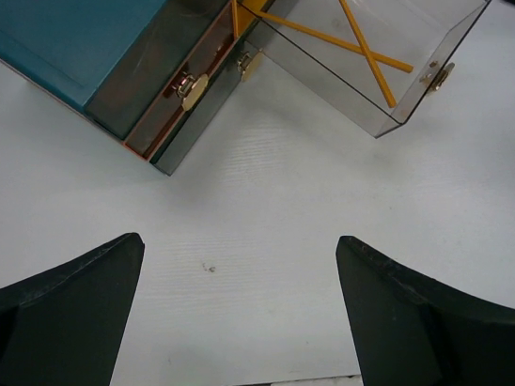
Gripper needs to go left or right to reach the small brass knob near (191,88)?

Left.

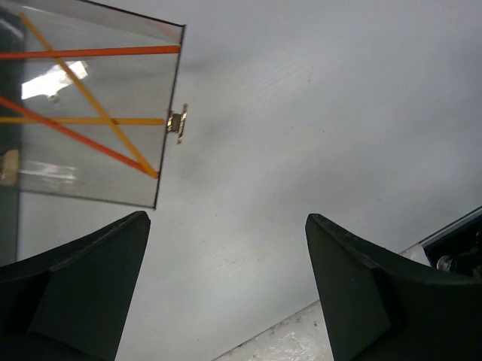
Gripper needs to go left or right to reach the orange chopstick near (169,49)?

Left.

